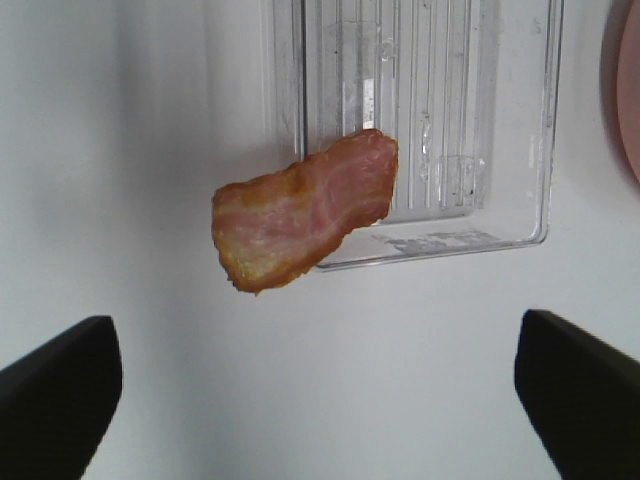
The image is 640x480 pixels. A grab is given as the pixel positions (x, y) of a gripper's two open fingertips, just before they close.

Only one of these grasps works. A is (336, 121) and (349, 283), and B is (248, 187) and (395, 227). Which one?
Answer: A

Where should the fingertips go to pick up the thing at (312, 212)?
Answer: [[352, 272], [353, 122]]

